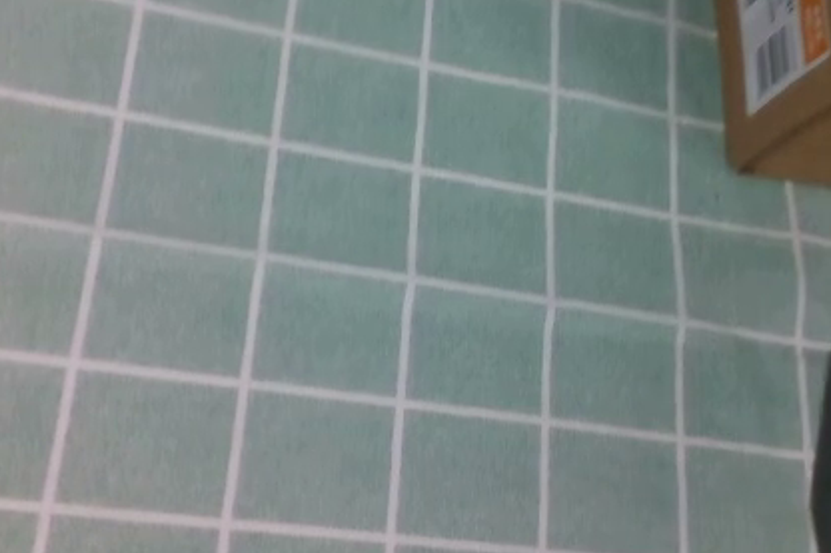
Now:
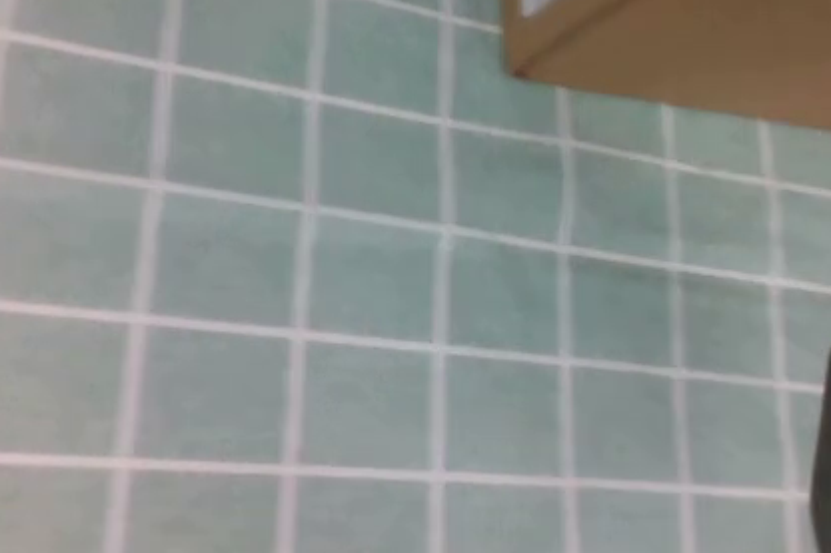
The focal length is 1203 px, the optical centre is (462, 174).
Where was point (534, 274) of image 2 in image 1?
[769, 366]
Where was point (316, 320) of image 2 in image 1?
[559, 408]
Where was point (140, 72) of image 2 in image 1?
[397, 172]
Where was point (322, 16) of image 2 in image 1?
[556, 119]
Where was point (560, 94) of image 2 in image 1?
[788, 189]
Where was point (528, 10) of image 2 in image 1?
[752, 109]
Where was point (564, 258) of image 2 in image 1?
[797, 350]
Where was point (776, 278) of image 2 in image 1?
out of view
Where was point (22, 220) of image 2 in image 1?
[297, 312]
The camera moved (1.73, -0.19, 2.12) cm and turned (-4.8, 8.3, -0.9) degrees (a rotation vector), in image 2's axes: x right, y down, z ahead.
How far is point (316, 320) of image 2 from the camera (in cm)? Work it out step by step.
In image 1: (559, 408)
Lens distortion: small
With the camera's turn undone = (559, 408) rotated by (4.8, -8.3, 0.9) degrees = (381, 305)
Disparity in x = 381 - 316 = 65 px
Pixels from centre = 381 - 462 = -81 px
Depth = (focal length * move right - pixels from centre * move ahead) / disparity = (1203 * 1.73 - (-81) * 2.12) / 65 = (2081.19 - (-171.72)) / 65 = 2252.91 / 65 = 34.7 cm
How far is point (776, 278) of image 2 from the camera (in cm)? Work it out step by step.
In image 1: out of view, so can't triangulate
Estimated depth ≈ 43.8 cm
